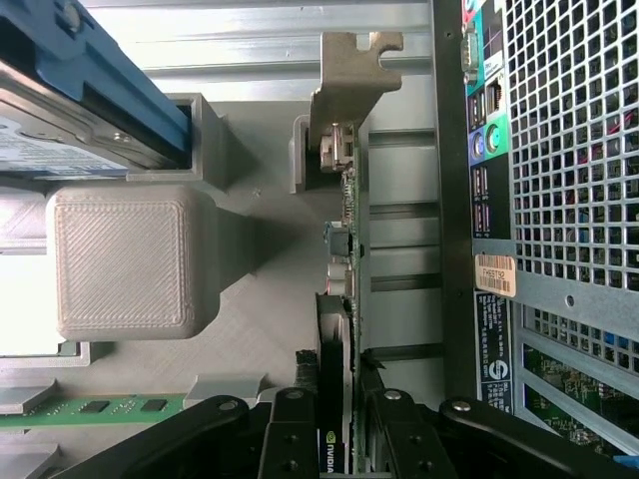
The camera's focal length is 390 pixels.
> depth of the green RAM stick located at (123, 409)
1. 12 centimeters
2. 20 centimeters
2
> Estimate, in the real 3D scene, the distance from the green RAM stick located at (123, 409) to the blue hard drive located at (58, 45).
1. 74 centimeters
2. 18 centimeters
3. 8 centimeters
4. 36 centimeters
2
